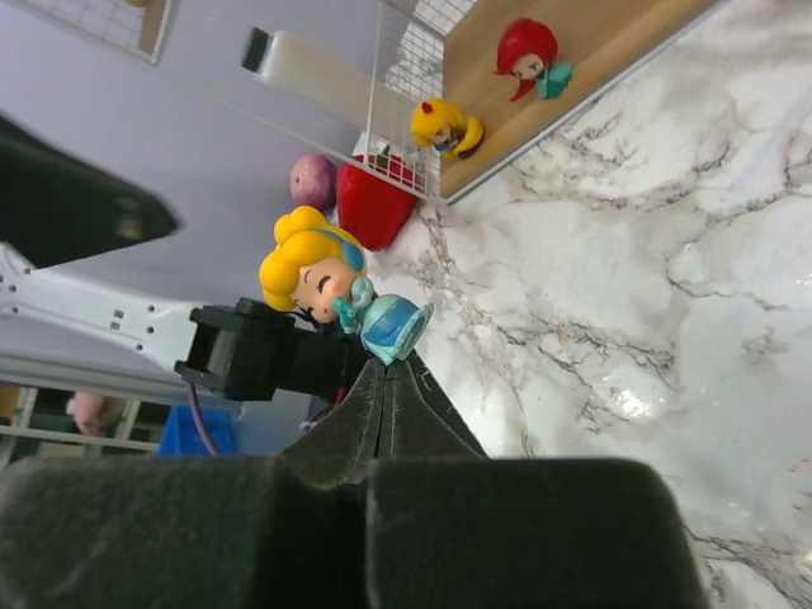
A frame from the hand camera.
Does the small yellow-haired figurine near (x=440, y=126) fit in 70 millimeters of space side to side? yes
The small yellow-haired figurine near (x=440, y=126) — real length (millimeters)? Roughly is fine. 56
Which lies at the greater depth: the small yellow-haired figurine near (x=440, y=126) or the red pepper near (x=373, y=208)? red pepper
